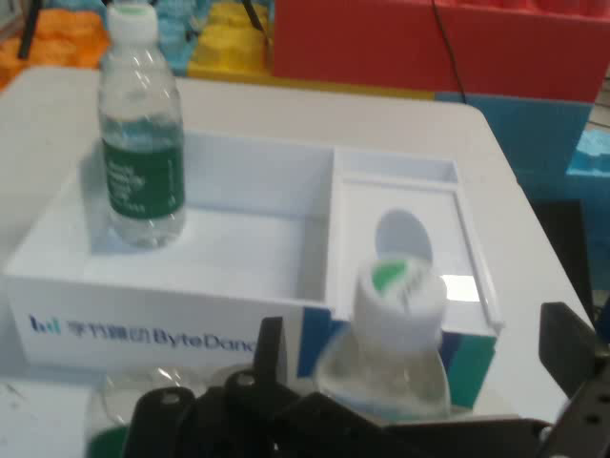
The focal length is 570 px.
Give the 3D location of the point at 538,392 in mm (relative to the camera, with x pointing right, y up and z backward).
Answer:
(163, -116, -408)

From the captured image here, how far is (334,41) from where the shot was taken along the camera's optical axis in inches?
39.17

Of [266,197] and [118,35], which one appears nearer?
[118,35]

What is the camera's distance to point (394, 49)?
1.01 meters

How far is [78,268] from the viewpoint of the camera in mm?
449

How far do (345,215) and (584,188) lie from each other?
37.01 inches

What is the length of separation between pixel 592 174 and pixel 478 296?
93.9 cm

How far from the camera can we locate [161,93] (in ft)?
1.35

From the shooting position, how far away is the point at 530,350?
0.44 m

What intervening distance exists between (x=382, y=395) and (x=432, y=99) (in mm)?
932

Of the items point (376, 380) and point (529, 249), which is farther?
point (529, 249)

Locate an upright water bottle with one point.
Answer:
(396, 329)

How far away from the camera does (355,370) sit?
209mm

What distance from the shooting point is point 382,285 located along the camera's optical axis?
19.9 cm

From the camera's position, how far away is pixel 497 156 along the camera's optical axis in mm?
680

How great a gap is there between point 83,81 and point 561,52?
797 millimetres

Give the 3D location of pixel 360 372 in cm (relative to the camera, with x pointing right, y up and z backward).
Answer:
(2.0, -5.2, -20.8)

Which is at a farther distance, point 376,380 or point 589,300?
point 589,300

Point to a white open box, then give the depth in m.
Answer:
(247,285), 0.462 m
